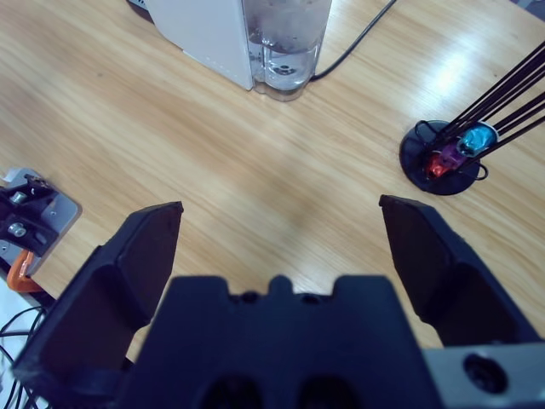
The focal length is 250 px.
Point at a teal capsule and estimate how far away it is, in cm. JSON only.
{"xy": [481, 136], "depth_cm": 25.4}
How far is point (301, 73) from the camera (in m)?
0.328
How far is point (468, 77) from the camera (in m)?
0.384
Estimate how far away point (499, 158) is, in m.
0.359
